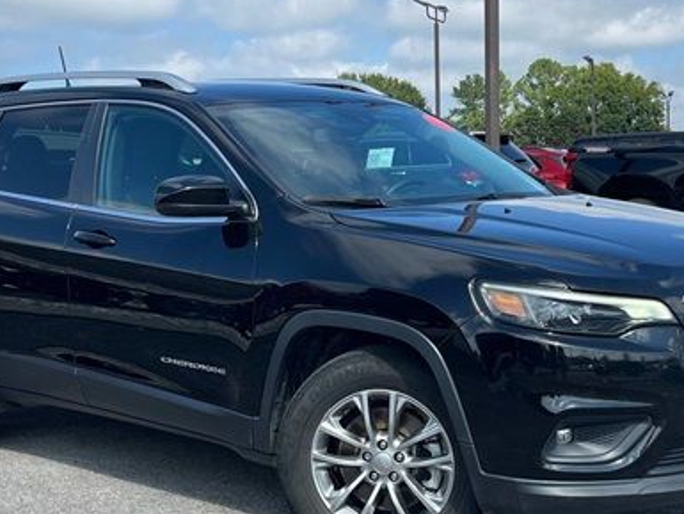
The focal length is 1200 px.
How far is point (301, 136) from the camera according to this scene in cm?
498

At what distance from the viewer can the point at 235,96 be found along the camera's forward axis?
16.9ft

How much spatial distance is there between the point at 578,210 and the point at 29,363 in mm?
2532

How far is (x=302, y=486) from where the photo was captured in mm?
4254

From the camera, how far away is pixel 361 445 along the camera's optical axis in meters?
4.15

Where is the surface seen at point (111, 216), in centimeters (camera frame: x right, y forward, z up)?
(-97, 507, 17)

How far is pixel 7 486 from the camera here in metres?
5.34

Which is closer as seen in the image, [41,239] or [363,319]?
[363,319]

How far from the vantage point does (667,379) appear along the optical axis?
149 inches

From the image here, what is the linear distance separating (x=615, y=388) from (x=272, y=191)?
154cm

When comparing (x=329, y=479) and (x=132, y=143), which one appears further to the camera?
(x=132, y=143)

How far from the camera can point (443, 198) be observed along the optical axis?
4.87 m

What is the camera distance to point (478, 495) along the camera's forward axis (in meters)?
3.90

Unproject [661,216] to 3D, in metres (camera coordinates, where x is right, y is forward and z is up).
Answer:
(1.28, 4.78, 0.16)

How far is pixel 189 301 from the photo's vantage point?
15.3 ft

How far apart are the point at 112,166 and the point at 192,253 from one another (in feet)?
2.58

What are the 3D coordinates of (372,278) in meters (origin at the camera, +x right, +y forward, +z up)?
(0.10, 4.11, -0.07)

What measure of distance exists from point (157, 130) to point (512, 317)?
2007mm

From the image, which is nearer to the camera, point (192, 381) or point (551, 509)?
point (551, 509)

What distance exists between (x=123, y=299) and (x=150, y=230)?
0.31 m

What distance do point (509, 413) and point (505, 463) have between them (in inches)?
6.5
